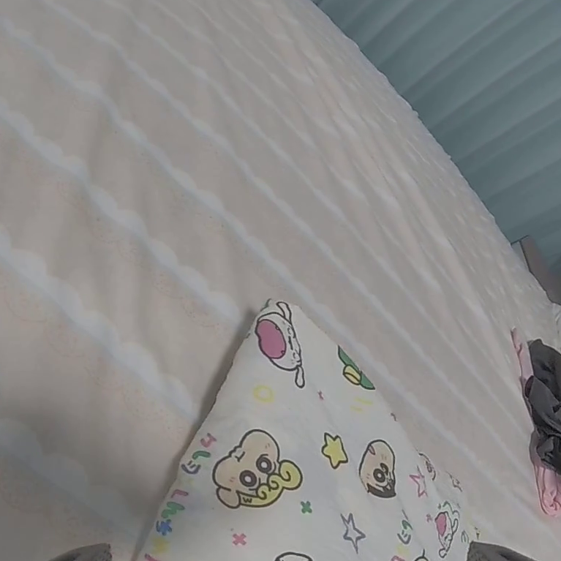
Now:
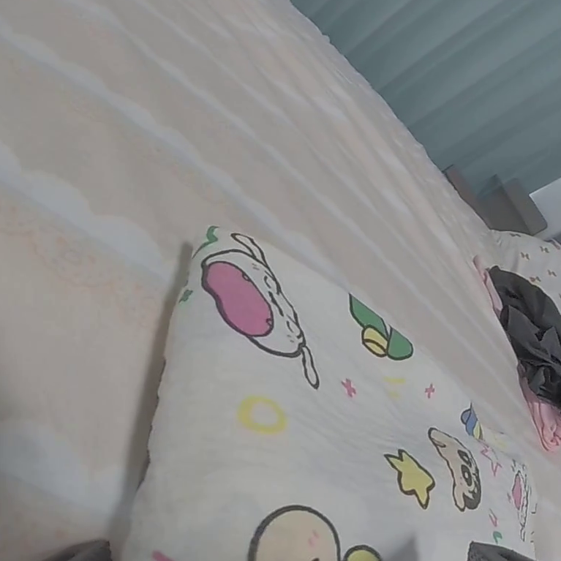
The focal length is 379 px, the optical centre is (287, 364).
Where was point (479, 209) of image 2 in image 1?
[545, 281]
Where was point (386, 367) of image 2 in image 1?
[357, 391]
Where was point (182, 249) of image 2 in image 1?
[248, 312]
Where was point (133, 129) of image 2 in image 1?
[234, 238]
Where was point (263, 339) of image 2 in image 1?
[277, 360]
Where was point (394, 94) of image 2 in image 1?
[477, 164]
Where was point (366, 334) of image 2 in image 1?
[347, 369]
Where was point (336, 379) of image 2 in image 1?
[314, 388]
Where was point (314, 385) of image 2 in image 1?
[299, 386]
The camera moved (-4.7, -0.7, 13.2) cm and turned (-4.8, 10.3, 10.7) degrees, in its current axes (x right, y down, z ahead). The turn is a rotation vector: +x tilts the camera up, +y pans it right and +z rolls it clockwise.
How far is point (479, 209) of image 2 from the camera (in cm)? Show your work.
Same point in image 1: (545, 281)
Lens distortion: too large to triangulate
Estimated depth ≈ 157.0 cm
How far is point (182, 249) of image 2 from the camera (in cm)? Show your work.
Same point in image 1: (248, 312)
Lens distortion: too large to triangulate
Estimated depth ≈ 14.1 cm
